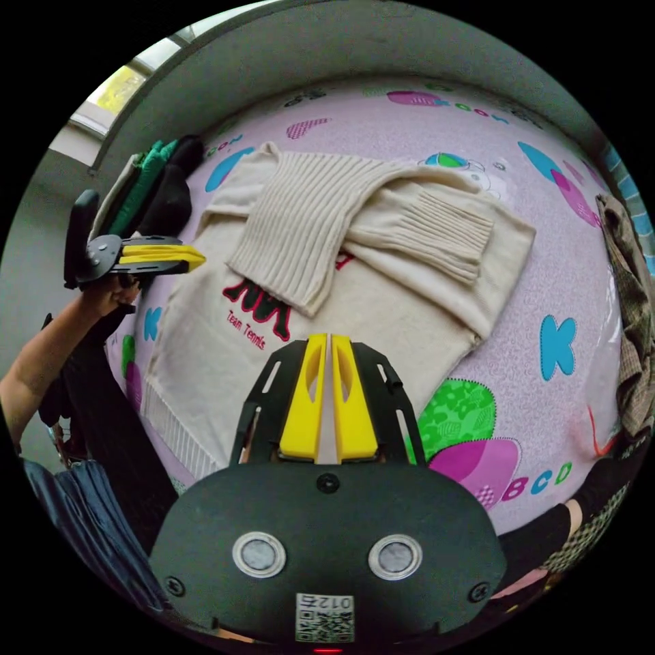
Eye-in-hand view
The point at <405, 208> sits 15.2 cm from the camera.
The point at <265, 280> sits 18.5 cm from the camera.
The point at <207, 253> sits 23.7 cm from the camera.
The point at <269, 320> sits 19.3 cm from the camera.
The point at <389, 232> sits 15.5 cm from the camera.
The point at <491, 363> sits 13.7 cm from the camera.
